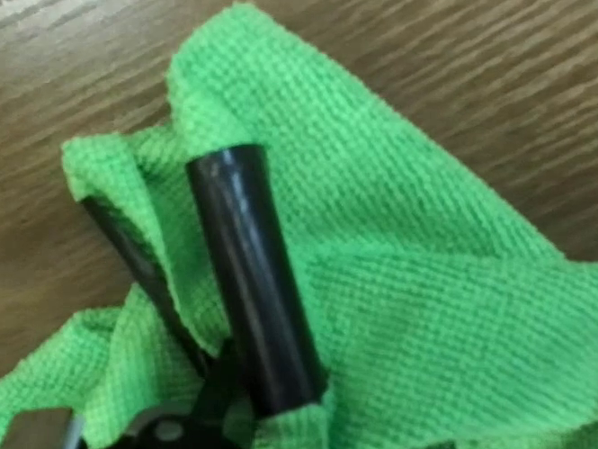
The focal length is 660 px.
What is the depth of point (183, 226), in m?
0.15
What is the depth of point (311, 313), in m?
0.15
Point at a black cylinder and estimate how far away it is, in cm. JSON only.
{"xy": [227, 172], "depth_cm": 12.9}
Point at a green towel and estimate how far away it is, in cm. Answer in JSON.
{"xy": [471, 325], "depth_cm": 14.0}
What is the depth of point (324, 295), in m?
0.15
